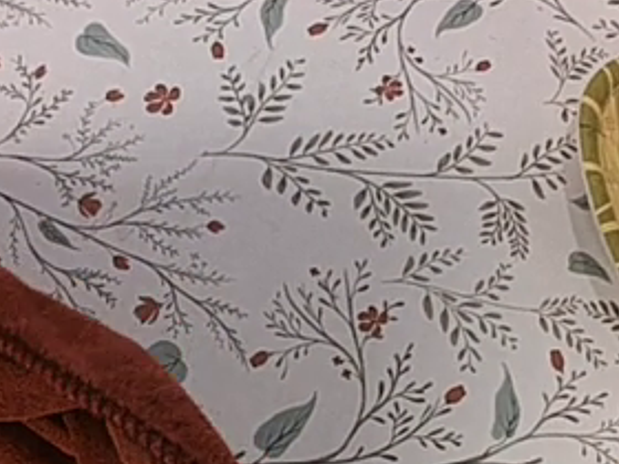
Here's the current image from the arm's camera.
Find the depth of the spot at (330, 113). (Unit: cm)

35.0cm.

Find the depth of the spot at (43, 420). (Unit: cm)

28.5cm.

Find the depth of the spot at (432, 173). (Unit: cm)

34.4cm.

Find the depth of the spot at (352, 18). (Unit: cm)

36.9cm.

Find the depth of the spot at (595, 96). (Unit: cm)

32.3cm.

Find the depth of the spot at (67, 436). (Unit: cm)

28.3cm.

